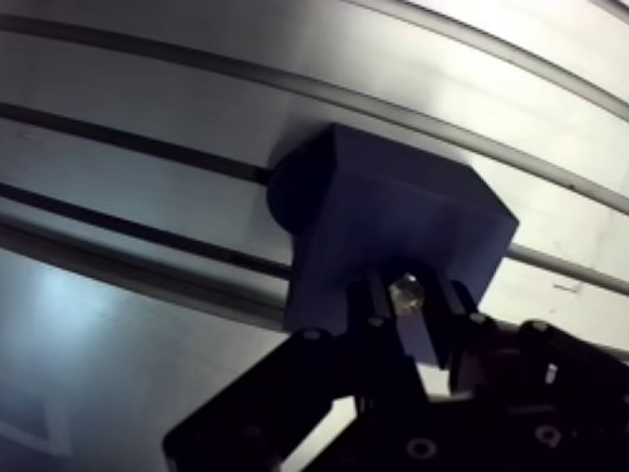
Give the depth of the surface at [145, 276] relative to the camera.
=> I'd estimate 263 millimetres.
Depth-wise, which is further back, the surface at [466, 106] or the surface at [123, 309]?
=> It's the surface at [123, 309].
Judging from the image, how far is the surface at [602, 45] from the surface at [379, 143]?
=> Just about 133 millimetres.
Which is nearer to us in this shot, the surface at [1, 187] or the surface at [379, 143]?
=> Looks like the surface at [379, 143].
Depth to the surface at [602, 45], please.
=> It's 203 millimetres away.
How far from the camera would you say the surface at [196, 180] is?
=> Around 241 millimetres.
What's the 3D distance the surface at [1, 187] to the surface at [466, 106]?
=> Approximately 266 millimetres.
